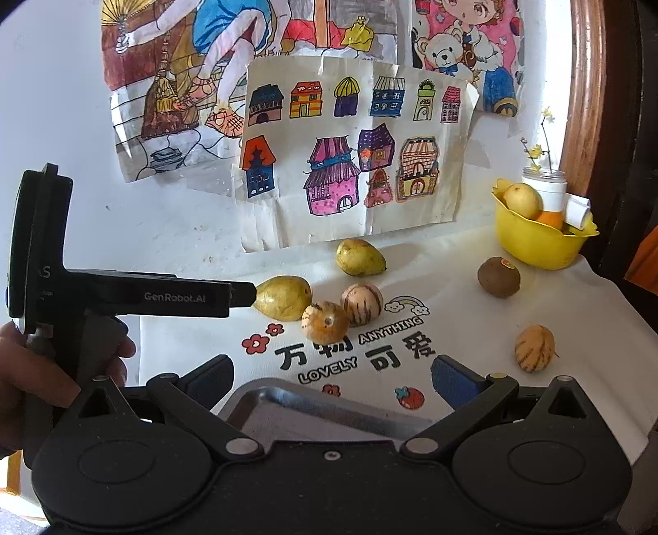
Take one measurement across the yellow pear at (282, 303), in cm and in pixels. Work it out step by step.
Physical size ≈ 5.3 cm
Edge pixels: (279, 321), (287, 275)
Size in the image = √((287 - 279)² + (321 - 275)²) = 47 px
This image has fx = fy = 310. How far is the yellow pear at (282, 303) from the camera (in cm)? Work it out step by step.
Depth = focal length · physical size / size in the image = 310 · 5.3 / 47 = 35.0 cm
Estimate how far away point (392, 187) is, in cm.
44.0
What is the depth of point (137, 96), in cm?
25.0
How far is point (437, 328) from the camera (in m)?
0.359
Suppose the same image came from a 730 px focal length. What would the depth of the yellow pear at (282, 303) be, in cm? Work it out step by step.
Depth = focal length · physical size / size in the image = 730 · 5.3 / 47 = 82.3 cm
